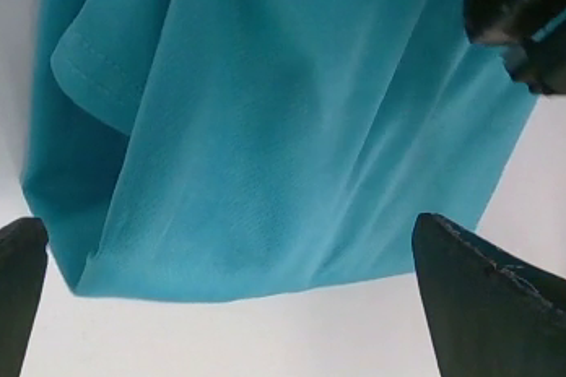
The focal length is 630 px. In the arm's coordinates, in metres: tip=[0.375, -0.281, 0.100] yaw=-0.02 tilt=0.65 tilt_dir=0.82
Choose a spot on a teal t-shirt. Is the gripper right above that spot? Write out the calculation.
Teal t-shirt: pixel (262, 51)
Where the gripper would land: (177, 184)
Error right in the picture ≈ 0.029 m
Error up in the picture ≈ 0.032 m
Picture right, in the arm's axes = (cos(yaw), sin(yaw)) = (cos(-0.02), sin(-0.02)) = (1.000, -0.020)
Picture up, in the arm's axes = (-sin(yaw), cos(yaw)) = (0.020, 1.000)
Move = error right × picture right + error up × picture up = 0.029 × (1.000, -0.020) + 0.032 × (0.020, 1.000) = (0.030, 0.031) m
New position = tip + move = (0.375, -0.281) + (0.030, 0.031) = (0.405, -0.250) m
Distance to move = √(0.030² + 0.031²) = 0.043 m
Lined up (within 0.02 m)? 0.043 ≥ 0.02, so no
